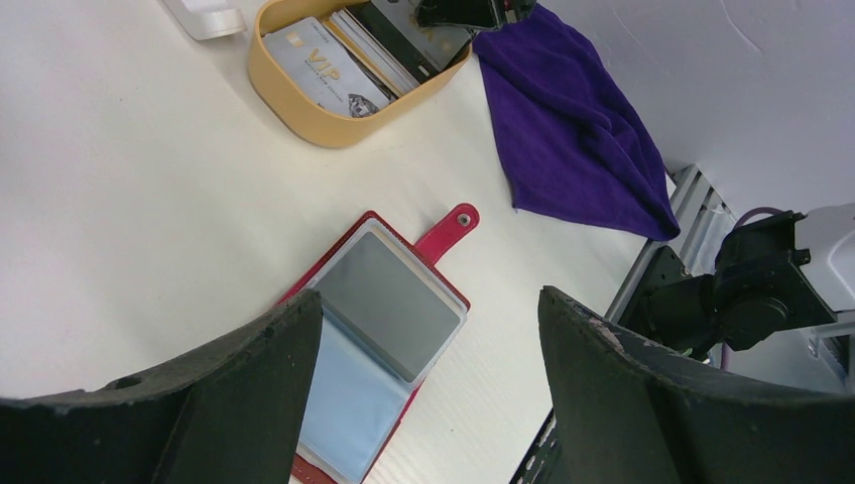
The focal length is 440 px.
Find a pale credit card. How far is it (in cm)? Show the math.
Location: (303, 47)
Endpoints: (286, 27), (364, 116)
Size in pixels = sqrt((364 - 286)^2 + (116 - 27)^2) = 118 px
True size ≈ 8.0 cm
Distance = focal length * true size / size in pixels = 440 * 8.0 / 118 = 29.8 cm
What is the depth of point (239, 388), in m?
0.09
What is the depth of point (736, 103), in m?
0.56
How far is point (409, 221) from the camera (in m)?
0.33
